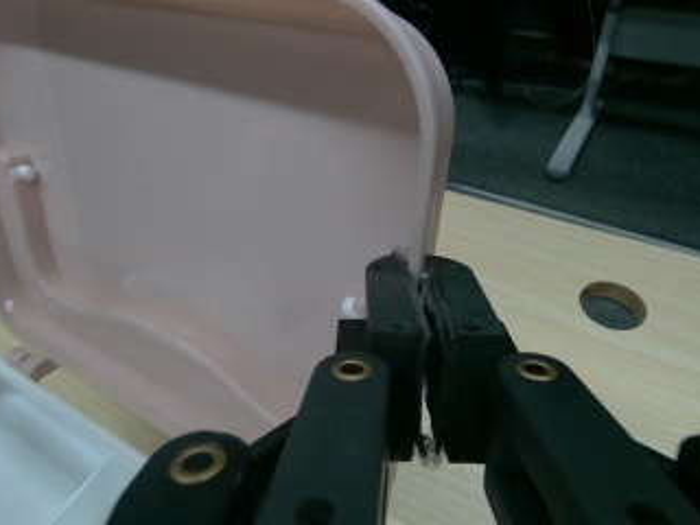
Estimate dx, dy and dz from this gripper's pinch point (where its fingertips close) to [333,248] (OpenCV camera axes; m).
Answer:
(-0.019, -0.011, 0.053)

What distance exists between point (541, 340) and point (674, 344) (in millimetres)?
95

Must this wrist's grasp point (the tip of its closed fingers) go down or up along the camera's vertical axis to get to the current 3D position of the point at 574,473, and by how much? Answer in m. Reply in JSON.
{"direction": "down", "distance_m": 0.017}

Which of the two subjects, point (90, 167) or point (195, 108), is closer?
point (195, 108)

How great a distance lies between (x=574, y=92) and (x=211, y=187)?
6.235ft

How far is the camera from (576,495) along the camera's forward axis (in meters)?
0.05

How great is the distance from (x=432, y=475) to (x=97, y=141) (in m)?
0.26

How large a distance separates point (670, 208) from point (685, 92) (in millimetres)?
694

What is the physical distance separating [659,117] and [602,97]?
0.21 m

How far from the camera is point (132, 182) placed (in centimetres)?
21.0

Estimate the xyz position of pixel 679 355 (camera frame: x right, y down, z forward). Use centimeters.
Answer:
(23.5, 6.6, 32.7)

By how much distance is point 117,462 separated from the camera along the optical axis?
7.46 inches

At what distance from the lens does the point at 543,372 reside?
7.0 cm

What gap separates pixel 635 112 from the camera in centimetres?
161.2

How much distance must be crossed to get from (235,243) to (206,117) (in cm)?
4.9

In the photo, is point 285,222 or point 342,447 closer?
point 342,447

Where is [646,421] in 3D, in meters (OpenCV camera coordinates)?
(0.192, 0.103, 0.298)

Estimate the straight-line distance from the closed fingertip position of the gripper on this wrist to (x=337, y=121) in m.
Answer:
0.06

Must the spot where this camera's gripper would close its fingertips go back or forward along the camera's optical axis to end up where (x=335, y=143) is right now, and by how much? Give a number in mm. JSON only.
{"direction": "forward", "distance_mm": 38}

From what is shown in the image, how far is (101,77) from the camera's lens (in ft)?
0.66

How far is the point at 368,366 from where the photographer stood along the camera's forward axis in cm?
7.1

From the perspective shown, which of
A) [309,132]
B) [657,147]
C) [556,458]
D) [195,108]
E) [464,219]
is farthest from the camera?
[657,147]

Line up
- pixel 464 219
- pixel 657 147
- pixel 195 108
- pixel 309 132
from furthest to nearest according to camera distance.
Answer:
pixel 657 147, pixel 464 219, pixel 195 108, pixel 309 132

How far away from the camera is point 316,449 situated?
56mm

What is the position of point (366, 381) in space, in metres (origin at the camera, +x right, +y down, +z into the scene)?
(0.002, 0.017, 0.068)

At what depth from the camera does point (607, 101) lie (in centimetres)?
167.1

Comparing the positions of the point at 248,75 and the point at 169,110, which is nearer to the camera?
the point at 248,75
